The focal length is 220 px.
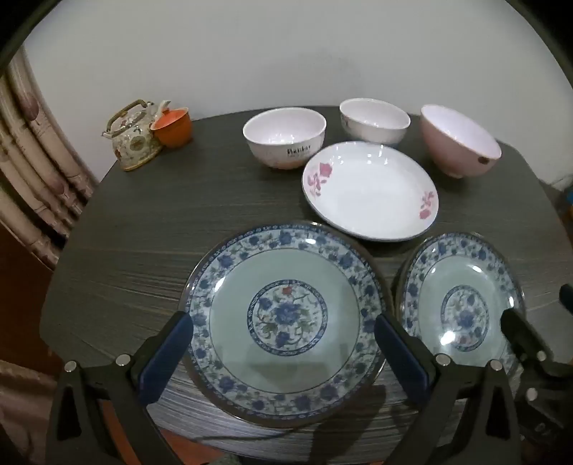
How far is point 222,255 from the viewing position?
21.5cm

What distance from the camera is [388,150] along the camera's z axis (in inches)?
10.75

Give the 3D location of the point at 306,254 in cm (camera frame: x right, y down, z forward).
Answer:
(2.0, 2.1, 21.5)

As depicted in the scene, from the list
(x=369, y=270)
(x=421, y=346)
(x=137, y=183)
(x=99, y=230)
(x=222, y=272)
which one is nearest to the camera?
(x=421, y=346)

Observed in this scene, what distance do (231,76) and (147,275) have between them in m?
0.437

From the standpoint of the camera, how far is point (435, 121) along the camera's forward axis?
27.5cm

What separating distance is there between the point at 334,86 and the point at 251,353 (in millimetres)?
503

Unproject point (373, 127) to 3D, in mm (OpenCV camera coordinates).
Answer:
(118, -144, 260)

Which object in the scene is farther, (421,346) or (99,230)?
(99,230)

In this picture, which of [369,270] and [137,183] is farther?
[137,183]

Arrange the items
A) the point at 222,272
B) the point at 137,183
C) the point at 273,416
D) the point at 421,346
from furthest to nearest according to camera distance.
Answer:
the point at 137,183 > the point at 222,272 > the point at 273,416 > the point at 421,346

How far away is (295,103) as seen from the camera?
1.452ft

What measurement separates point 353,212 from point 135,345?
292mm

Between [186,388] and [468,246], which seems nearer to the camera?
[186,388]

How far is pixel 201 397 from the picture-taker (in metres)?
0.149

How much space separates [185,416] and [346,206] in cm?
28.4

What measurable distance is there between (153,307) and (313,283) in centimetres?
17.9

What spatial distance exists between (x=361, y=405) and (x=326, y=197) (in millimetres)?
223

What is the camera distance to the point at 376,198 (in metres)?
0.252

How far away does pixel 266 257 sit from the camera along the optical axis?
0.718 ft

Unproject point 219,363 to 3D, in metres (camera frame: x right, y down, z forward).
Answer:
(-0.058, 0.113, 0.160)

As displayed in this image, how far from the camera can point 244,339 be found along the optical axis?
0.176 m

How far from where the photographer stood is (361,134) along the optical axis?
0.915ft
